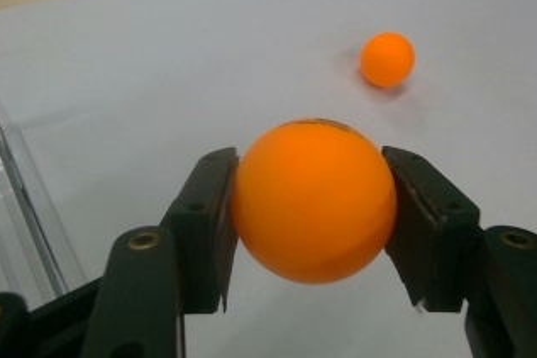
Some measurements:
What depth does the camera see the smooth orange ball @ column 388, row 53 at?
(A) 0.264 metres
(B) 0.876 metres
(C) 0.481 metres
A
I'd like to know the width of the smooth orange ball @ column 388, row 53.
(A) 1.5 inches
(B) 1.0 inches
A
